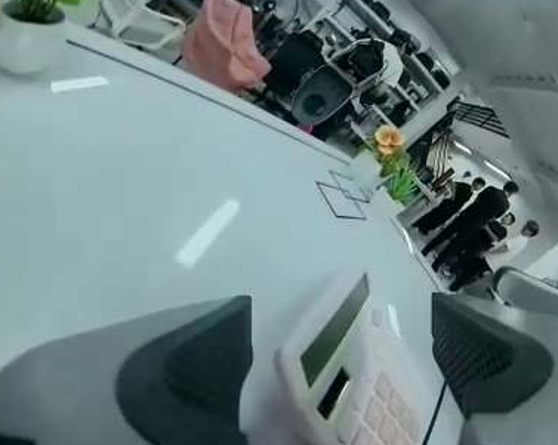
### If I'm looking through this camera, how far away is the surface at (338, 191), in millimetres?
The camera is 355 millimetres from the surface at (338, 191).

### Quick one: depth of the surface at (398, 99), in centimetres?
Approximately 246.5 centimetres.

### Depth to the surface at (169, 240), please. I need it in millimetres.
Looks like 141 millimetres.

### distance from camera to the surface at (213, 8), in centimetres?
The camera is 127.9 centimetres from the surface at (213, 8).

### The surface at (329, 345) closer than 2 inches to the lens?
no

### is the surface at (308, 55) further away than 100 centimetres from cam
yes

